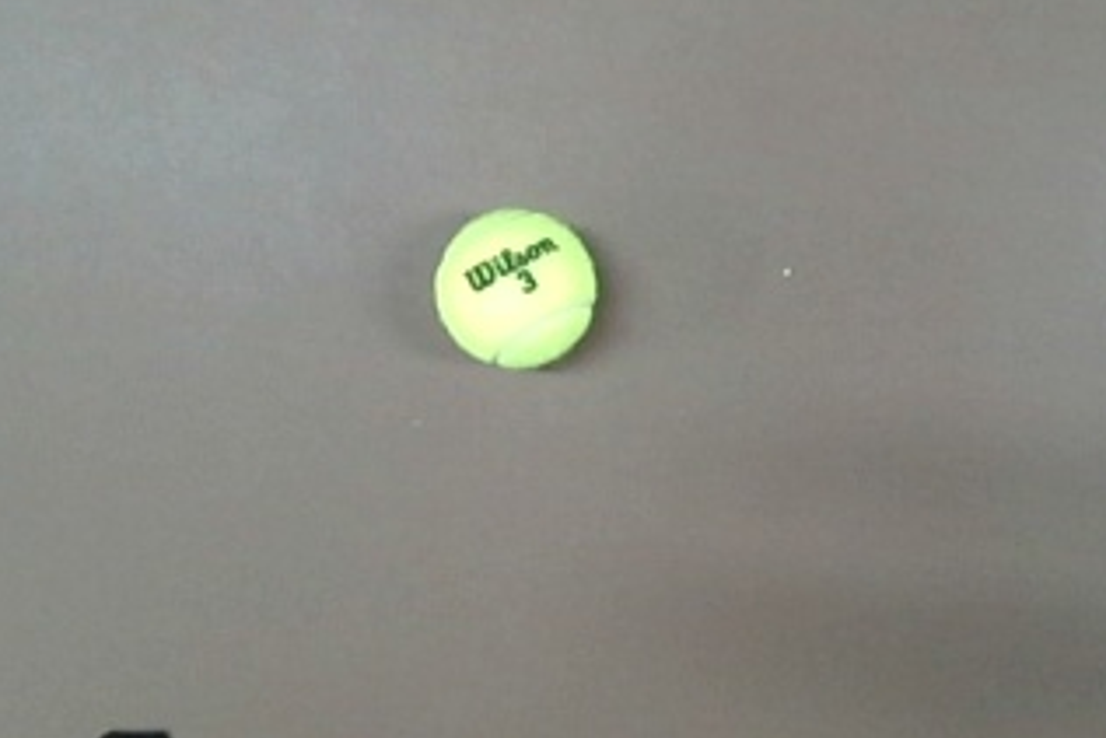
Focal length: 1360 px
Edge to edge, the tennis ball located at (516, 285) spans 2.7 inches.
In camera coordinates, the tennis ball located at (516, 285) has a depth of 22.1 inches.
